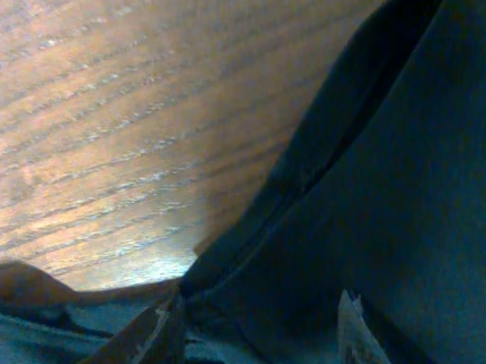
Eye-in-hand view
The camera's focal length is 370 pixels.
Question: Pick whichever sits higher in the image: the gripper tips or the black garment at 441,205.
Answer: The black garment at 441,205 is higher in the image.

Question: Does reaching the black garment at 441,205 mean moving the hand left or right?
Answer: Right, that's it.

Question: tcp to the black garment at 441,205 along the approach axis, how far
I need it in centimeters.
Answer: Roughly 2.4 cm ahead of the tips.

